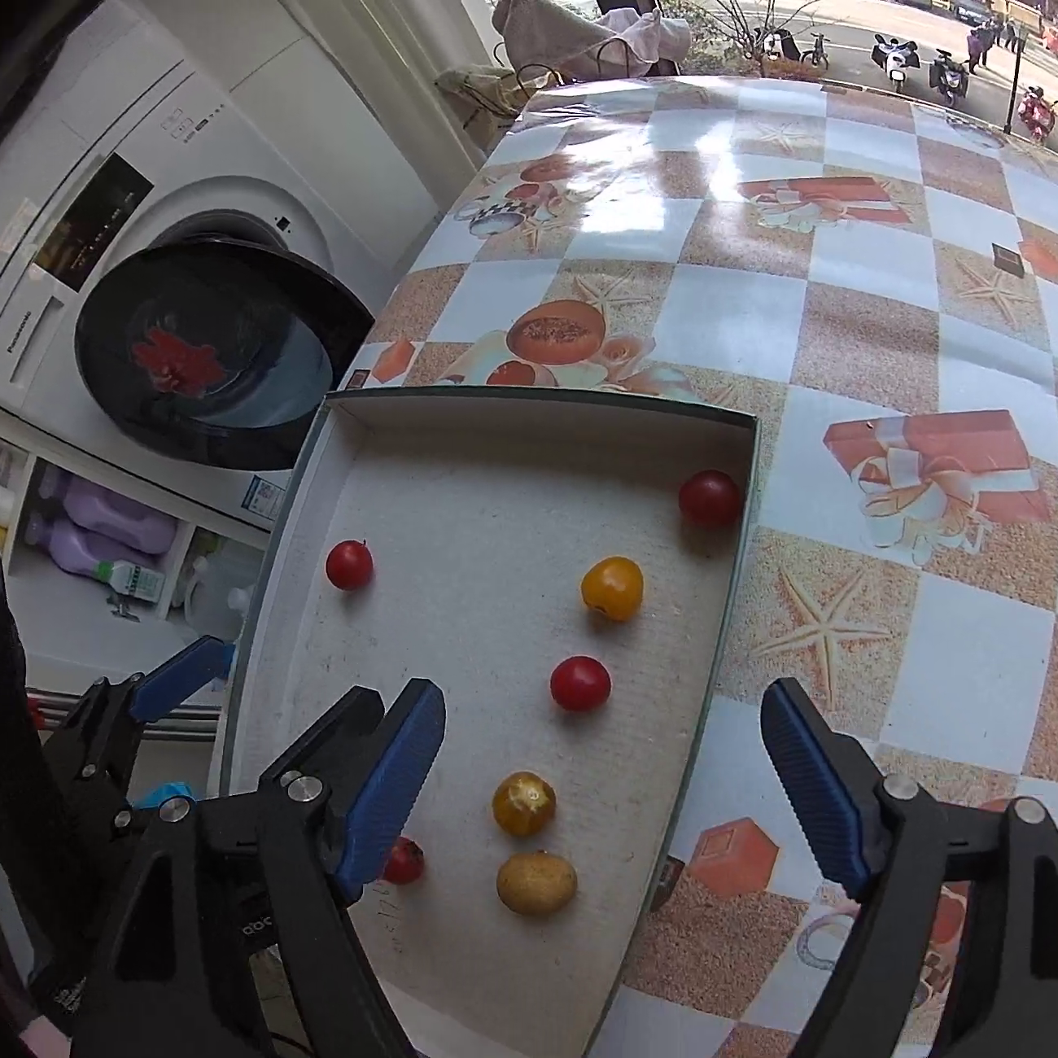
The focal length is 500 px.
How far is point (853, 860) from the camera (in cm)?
6.1
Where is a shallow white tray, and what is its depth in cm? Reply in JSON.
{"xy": [533, 408], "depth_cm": 18.7}
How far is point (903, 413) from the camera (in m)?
0.171
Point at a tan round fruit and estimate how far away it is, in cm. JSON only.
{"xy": [535, 881], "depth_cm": 14.1}
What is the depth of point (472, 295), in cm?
25.7
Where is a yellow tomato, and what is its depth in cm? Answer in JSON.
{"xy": [612, 588], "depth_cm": 16.8}
